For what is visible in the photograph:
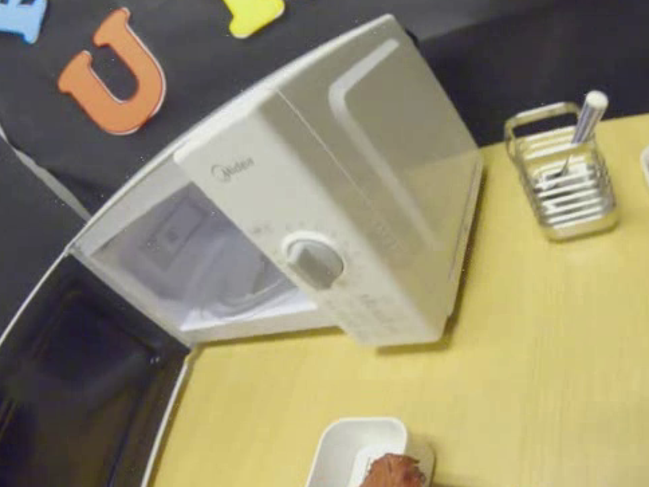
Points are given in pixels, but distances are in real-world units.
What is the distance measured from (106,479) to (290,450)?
0.883 ft

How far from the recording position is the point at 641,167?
1.122 ft

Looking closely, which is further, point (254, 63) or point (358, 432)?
point (254, 63)

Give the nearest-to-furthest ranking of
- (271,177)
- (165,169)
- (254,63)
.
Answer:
1. (271,177)
2. (165,169)
3. (254,63)

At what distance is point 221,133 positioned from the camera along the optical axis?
231 millimetres

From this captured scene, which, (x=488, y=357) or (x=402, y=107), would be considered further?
(x=402, y=107)

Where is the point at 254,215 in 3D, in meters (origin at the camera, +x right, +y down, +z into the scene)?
(-0.046, -0.022, 0.276)

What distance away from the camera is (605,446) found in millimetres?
185

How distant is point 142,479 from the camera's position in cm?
42.4

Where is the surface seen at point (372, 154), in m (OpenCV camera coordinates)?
(0.032, -0.072, 0.299)

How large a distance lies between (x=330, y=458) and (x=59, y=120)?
96.6 cm

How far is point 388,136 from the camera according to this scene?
323 mm

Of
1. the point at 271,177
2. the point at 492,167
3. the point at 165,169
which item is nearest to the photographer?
the point at 271,177

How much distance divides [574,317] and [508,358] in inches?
2.45

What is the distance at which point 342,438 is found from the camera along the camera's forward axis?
0.872 ft

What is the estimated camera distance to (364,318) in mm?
326

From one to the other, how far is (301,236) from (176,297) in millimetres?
385

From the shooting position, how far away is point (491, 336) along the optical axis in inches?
12.13

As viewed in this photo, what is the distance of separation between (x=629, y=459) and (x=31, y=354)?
22.99 inches

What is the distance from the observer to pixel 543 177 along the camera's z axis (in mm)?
354

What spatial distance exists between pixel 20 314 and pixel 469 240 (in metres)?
0.522

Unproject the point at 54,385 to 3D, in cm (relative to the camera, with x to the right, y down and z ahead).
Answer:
(-33.6, 16.7, 41.7)

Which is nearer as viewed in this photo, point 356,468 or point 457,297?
point 356,468
